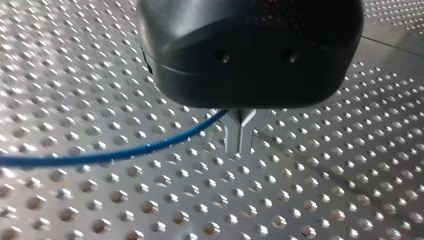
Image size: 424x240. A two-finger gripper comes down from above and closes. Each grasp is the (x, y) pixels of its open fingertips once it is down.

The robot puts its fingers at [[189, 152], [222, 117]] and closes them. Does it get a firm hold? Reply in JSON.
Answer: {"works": true}

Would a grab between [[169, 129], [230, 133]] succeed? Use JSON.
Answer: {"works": true}

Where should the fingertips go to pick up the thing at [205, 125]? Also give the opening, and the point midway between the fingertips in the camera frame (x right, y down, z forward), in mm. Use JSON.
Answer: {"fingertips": [[174, 134], [225, 131]], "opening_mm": 38, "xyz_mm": [-11, 2, 222]}

